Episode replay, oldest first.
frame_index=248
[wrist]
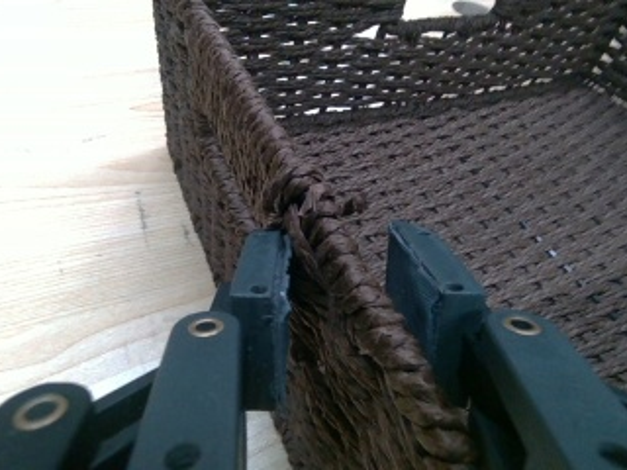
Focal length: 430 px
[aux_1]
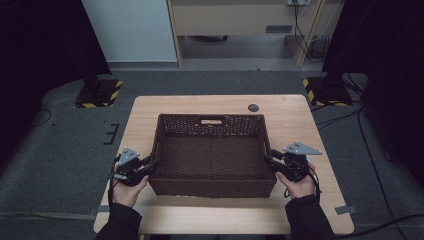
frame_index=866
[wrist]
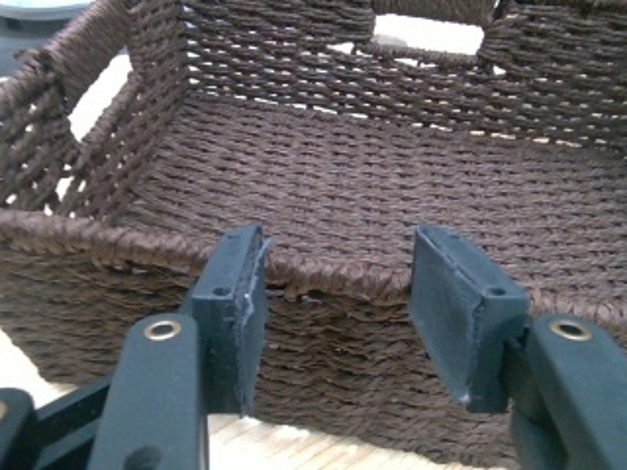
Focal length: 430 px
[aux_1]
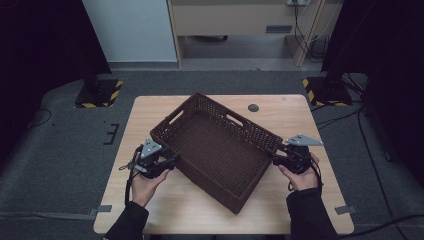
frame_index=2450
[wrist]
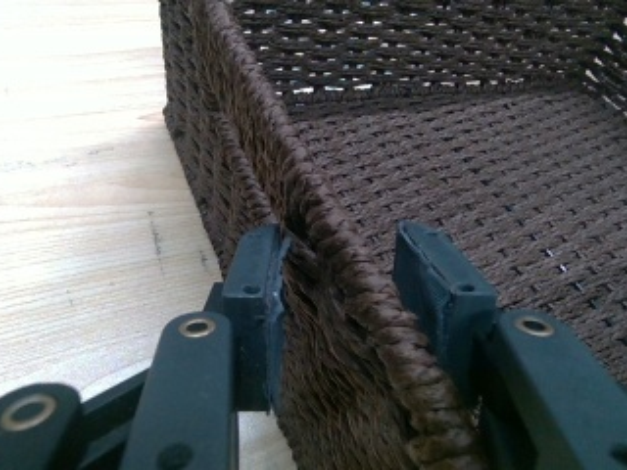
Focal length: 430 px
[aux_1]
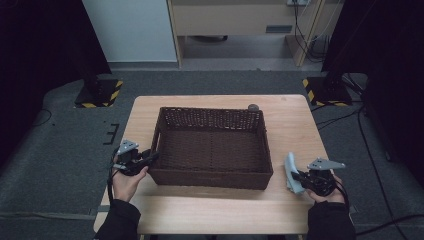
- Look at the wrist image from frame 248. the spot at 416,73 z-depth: 30 cm.
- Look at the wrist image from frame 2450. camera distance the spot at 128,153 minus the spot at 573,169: -5 cm.
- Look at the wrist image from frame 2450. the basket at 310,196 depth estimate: 9 cm.
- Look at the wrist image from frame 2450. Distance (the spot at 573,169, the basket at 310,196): 28 cm.
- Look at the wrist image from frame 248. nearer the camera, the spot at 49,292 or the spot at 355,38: The spot at 49,292.
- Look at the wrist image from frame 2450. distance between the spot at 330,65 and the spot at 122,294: 18 cm.
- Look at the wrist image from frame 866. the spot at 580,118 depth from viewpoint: 36 cm.
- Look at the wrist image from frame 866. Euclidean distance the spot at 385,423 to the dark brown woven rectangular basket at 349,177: 18 cm.
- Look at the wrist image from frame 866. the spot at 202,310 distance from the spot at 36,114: 19 cm.
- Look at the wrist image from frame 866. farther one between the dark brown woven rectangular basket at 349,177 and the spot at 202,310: The dark brown woven rectangular basket at 349,177.
